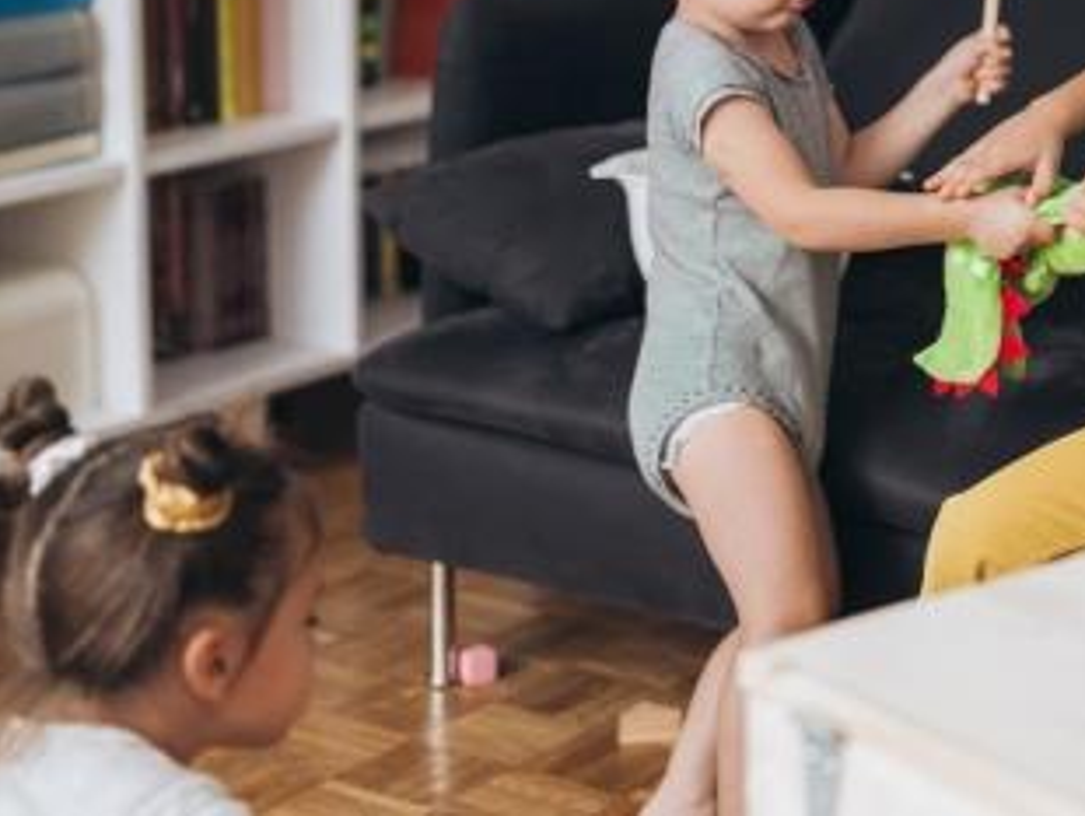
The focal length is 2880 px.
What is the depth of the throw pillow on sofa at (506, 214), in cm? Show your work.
Edges: (368, 208), (626, 208)
True size ≈ 26.2 cm
Size in the image = 626 - 368 = 258 px
Depth = focal length * true size / size in the image = 2880 * 26.2 / 258 = 292.5 cm
